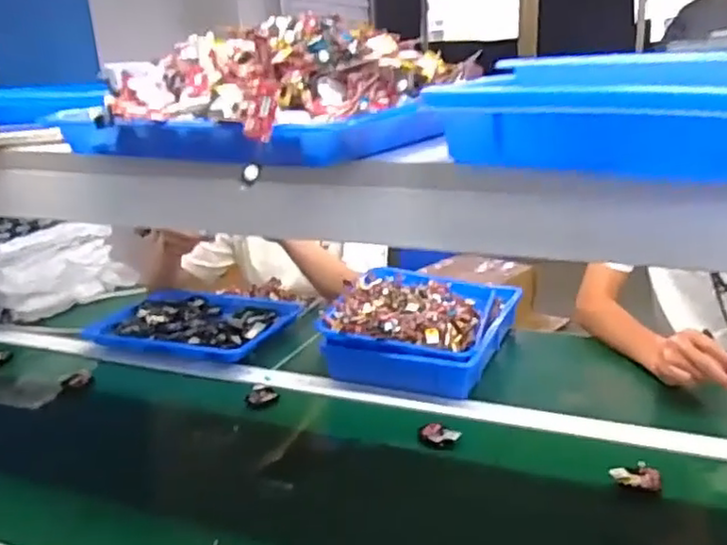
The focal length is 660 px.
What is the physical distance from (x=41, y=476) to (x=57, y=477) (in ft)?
0.097

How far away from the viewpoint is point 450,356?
91.3 centimetres

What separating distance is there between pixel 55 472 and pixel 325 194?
1213mm

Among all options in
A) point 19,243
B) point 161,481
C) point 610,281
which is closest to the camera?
point 610,281

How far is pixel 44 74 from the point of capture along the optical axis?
6.817ft

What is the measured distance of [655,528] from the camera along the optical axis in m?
1.129

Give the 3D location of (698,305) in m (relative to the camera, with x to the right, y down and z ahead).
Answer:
(0.557, 0.056, 1.059)

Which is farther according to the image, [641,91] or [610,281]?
[610,281]

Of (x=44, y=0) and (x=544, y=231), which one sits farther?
(x=44, y=0)

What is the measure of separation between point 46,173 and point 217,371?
56.0 centimetres

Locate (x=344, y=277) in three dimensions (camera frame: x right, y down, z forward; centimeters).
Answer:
(-3.1, 0.9, 110.2)

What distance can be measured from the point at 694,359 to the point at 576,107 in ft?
2.065

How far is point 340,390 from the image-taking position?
96.8 cm

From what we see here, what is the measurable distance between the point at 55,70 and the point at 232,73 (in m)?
1.973

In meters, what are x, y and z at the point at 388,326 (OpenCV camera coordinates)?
(0.037, 0.080, 0.962)

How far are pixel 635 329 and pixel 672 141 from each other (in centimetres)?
75.9

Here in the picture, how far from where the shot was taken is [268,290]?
1.276 meters

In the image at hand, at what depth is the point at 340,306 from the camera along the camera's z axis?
1.031 metres

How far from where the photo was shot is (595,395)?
0.976 metres

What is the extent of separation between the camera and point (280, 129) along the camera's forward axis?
0.356m

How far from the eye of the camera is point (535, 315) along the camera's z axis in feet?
8.671

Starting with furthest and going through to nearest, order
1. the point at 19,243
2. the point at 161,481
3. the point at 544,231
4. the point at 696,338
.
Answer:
the point at 161,481 → the point at 19,243 → the point at 696,338 → the point at 544,231

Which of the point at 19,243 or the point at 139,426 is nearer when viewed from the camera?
the point at 19,243
